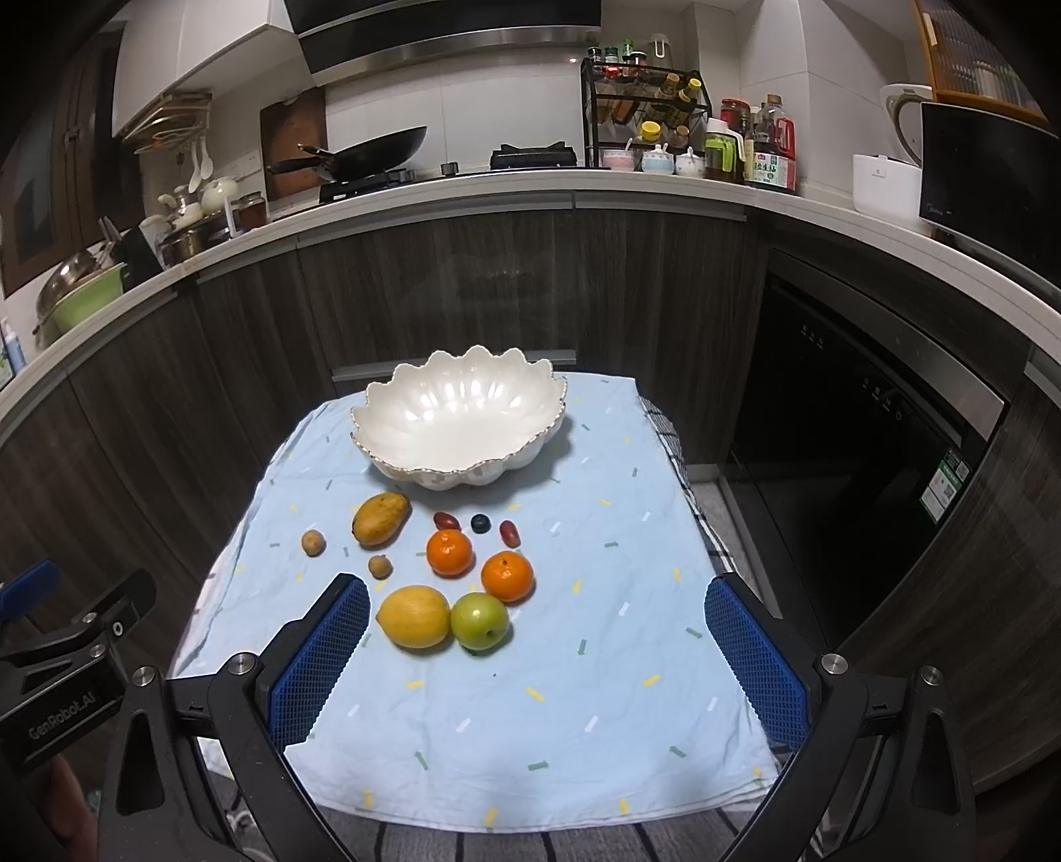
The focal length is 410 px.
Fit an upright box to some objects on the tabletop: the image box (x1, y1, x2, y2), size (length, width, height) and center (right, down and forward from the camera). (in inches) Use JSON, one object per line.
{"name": "yellow lemon", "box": [375, 585, 450, 649], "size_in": [2.3, 1.8, 1.8], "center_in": [-3.7, 6.3, 12.0]}
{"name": "green apple", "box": [450, 592, 509, 651], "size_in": [1.7, 1.5, 1.6], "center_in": [-1.6, 6.3, 12.1]}
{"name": "orange tangerine", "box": [426, 529, 474, 578], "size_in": [1.6, 1.3, 1.2], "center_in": [-3.0, 4.7, 14.7]}

